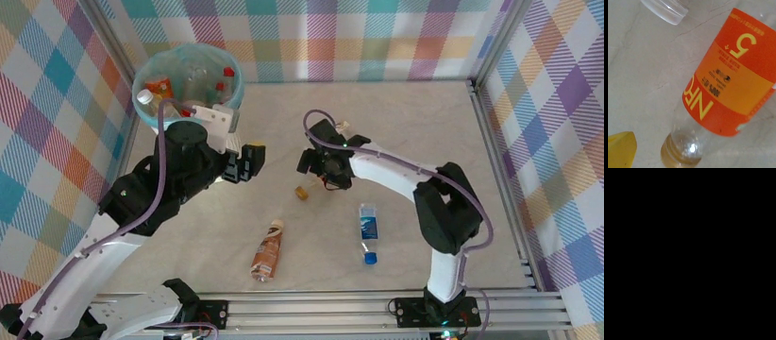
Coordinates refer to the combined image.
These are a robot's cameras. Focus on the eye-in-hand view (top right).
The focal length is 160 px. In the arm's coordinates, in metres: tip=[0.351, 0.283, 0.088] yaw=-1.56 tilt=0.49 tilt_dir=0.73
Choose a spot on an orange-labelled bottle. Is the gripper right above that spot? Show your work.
Orange-labelled bottle: pixel (736, 76)
Spot straight below the gripper: (713, 129)
Offset right in the image ~ 0.017 m
Offset up in the image ~ 0.037 m
Image right, in the arm's axes = (cos(yaw), sin(yaw)) = (cos(-1.56), sin(-1.56)) = (0.011, -1.000)
Image up, in the arm's axes = (-sin(yaw), cos(yaw)) = (1.000, 0.011)
Move = offset right * image right + offset up * image up = 0.017 * (0.011, -1.000) + 0.037 * (1.000, 0.011) = (0.037, -0.017) m
New position = tip + move = (0.351, 0.283) + (0.037, -0.017) = (0.388, 0.266) m
Length of the move = sqrt(0.037**2 + (-0.017)**2) = 0.041 m
Lined up (within 0.02 m)? 0.041 >= 0.02, so no
